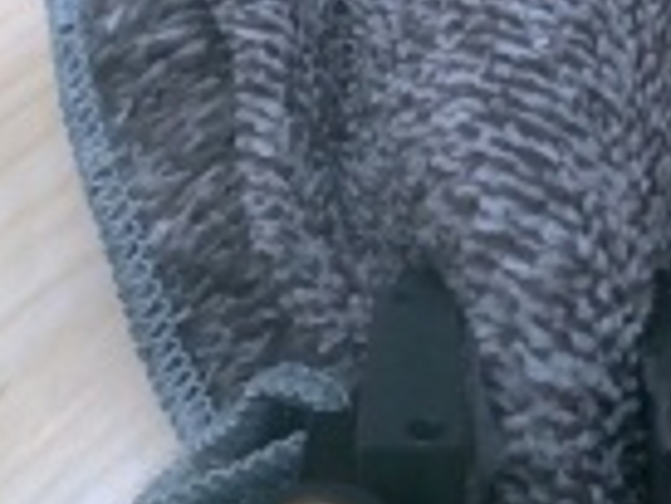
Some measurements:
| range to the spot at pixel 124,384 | 5 inches |
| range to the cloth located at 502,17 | 3 inches |
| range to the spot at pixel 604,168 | 3 inches |
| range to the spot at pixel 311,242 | 4 inches |
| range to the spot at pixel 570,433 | 3 inches |
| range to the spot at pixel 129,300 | 4 inches |
